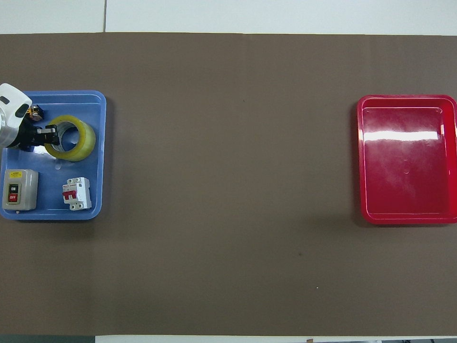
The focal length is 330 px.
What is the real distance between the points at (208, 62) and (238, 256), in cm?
52.3
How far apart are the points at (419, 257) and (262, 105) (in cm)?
56.6
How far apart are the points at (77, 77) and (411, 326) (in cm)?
108.2
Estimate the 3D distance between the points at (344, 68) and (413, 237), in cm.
48.0
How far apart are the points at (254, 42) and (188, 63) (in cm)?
18.9
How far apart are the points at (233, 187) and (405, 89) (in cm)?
53.5
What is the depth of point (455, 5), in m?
0.916
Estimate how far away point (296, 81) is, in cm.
88.4
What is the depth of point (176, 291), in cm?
82.0
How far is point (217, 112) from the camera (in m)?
0.878
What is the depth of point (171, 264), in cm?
83.7
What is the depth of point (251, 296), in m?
0.819
